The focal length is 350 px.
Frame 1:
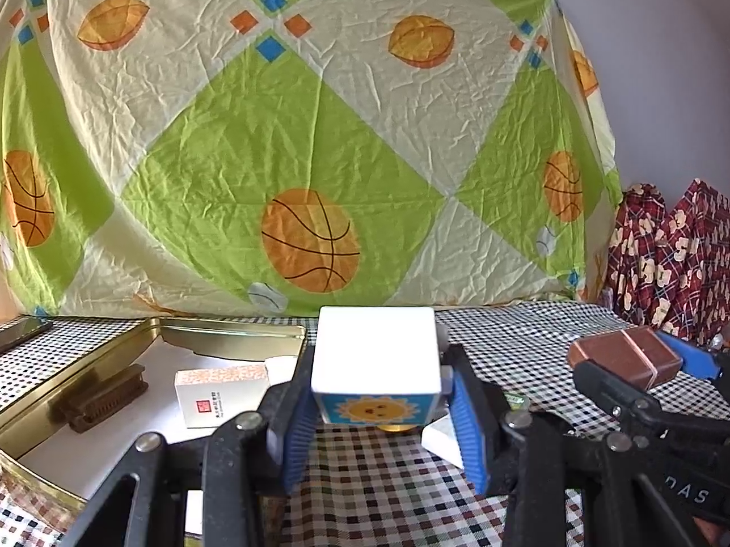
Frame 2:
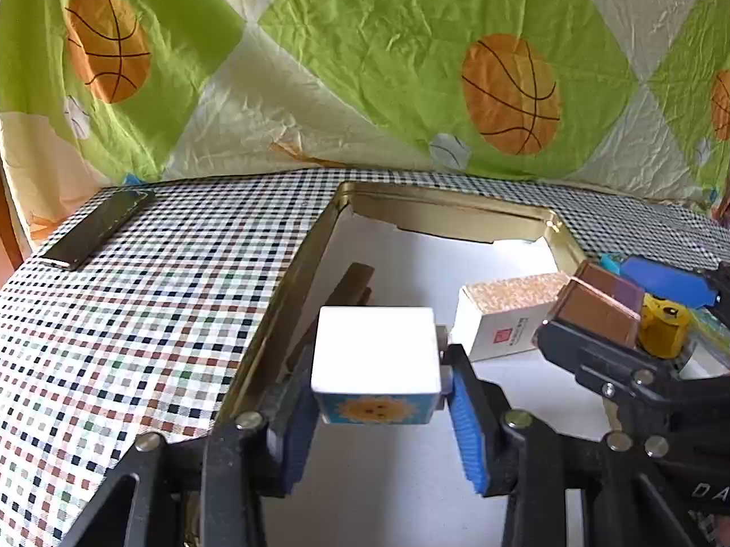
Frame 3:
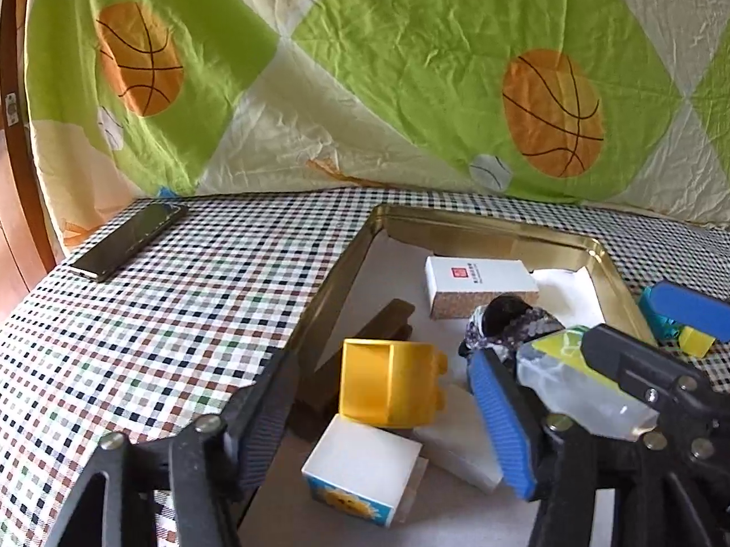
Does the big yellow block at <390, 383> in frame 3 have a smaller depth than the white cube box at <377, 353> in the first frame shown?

No

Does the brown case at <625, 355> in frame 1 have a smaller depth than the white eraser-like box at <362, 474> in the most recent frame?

No

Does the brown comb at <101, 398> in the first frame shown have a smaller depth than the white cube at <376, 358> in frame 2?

No

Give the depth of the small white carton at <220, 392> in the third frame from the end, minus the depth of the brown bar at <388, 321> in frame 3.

33 mm

